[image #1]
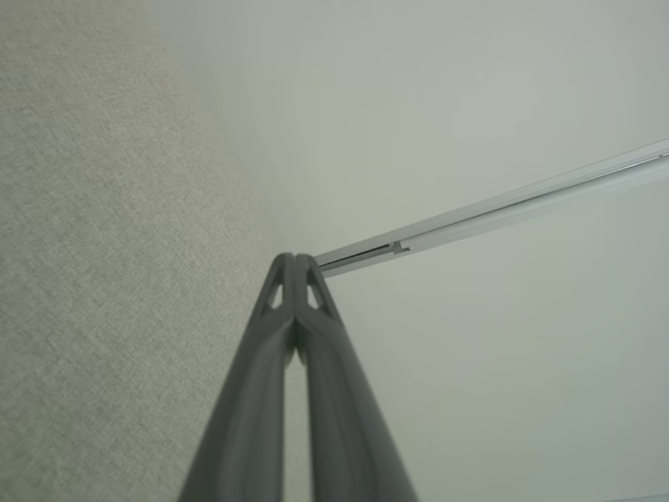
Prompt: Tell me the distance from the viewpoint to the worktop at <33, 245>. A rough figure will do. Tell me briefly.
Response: I'd say 136mm.

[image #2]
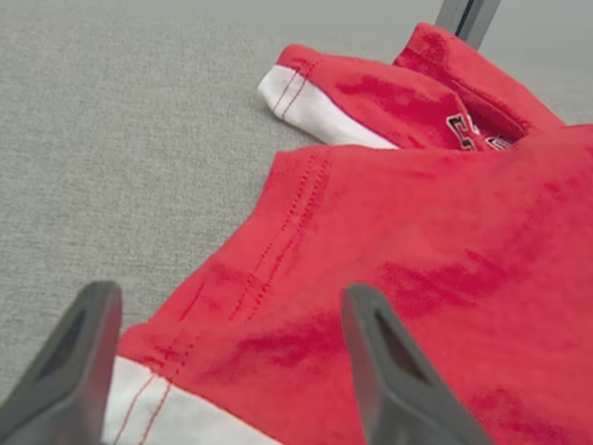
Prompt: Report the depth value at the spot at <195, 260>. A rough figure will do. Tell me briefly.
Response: 189mm, roughly.

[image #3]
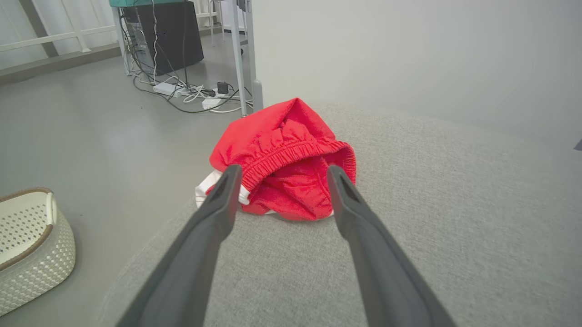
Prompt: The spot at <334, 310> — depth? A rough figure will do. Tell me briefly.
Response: Maybe 155mm.

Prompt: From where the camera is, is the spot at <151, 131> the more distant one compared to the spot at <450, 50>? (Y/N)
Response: Y.

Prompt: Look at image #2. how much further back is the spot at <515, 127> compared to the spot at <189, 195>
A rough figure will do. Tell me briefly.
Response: I'd say 60mm.

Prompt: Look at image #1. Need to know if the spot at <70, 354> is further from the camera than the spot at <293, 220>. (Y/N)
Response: N.

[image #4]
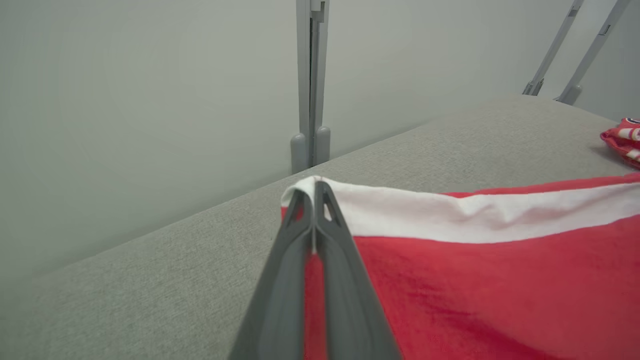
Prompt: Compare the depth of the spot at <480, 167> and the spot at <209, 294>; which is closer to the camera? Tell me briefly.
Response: The spot at <209, 294> is nearer.

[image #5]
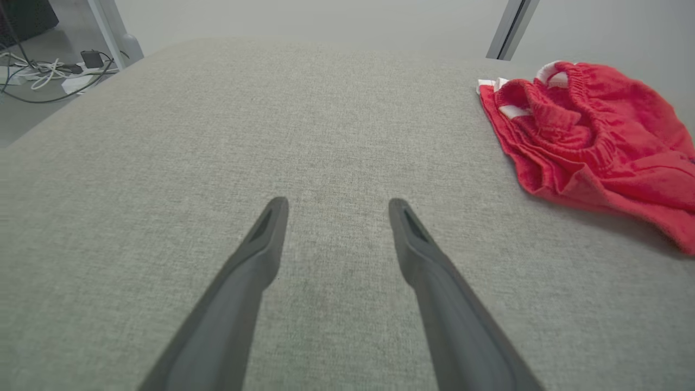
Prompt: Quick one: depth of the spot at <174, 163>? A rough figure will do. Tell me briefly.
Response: Approximately 180mm.

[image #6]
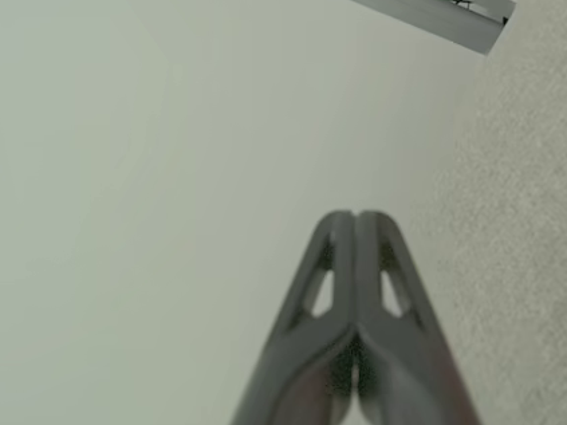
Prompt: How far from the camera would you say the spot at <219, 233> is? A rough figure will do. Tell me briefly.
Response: 843mm, roughly.

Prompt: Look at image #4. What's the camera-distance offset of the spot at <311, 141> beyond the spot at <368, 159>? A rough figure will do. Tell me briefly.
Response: By about 242mm.

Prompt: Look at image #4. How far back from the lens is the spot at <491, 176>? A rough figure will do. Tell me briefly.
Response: It's about 292mm away.

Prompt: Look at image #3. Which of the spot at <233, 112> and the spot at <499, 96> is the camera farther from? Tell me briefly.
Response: The spot at <233, 112> is deeper.

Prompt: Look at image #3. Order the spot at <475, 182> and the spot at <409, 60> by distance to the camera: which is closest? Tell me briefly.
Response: The spot at <475, 182>.

